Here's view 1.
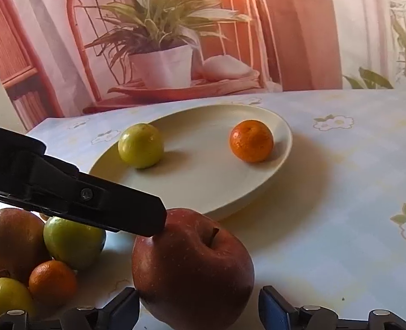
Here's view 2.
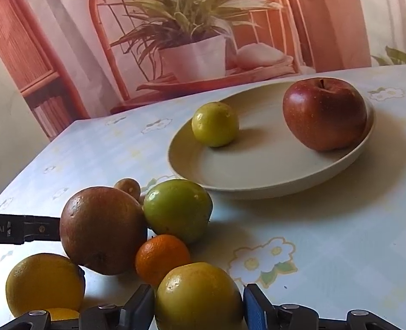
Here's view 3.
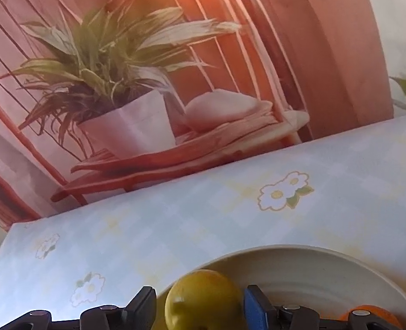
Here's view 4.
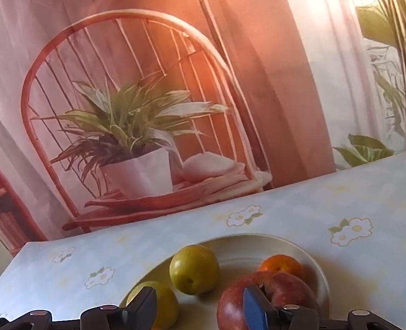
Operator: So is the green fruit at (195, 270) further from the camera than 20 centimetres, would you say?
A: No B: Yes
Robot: B: Yes
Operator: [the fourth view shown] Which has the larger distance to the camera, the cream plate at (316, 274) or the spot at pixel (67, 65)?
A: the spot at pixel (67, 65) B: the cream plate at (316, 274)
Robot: A: the spot at pixel (67, 65)
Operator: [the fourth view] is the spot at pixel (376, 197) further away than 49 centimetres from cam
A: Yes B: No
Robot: B: No
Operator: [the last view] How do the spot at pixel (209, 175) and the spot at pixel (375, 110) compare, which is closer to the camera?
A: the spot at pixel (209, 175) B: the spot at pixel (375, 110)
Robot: B: the spot at pixel (375, 110)
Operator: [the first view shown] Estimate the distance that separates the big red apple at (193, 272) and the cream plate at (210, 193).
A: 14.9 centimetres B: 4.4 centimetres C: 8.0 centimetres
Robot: A: 14.9 centimetres
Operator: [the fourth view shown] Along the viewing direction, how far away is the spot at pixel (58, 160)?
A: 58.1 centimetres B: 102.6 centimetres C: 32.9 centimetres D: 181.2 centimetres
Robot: A: 58.1 centimetres
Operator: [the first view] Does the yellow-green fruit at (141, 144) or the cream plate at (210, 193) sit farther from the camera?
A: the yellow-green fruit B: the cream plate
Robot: A: the yellow-green fruit
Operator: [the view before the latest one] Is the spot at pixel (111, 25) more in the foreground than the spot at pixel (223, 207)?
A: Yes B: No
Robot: B: No
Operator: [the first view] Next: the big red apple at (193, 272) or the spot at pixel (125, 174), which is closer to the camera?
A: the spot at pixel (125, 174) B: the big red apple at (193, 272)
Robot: B: the big red apple at (193, 272)
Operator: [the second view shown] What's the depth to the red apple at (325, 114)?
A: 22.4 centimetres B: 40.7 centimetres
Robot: A: 22.4 centimetres
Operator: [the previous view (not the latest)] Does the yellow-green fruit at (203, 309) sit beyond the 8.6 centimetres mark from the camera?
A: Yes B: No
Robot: A: Yes
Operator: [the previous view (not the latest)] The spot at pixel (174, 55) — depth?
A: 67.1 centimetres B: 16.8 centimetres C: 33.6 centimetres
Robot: C: 33.6 centimetres
